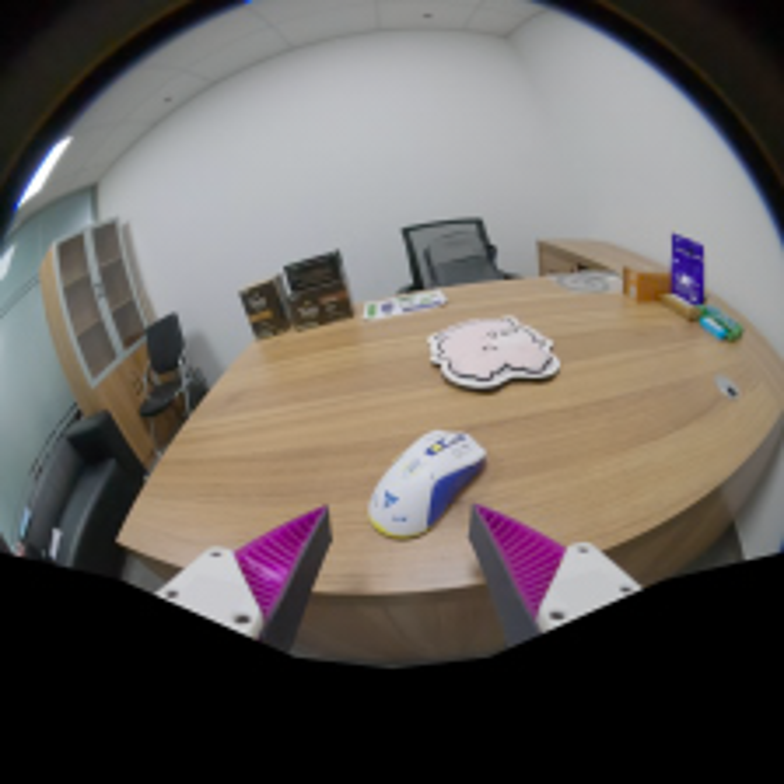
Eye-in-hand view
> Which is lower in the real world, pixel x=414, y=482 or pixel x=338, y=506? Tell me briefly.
Of pixel x=414, y=482 and pixel x=338, y=506, pixel x=338, y=506 is lower.
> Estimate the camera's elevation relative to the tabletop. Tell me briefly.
The camera is 229 mm above the tabletop.
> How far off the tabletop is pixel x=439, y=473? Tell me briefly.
Pixel x=439, y=473 is 30 mm above the tabletop.
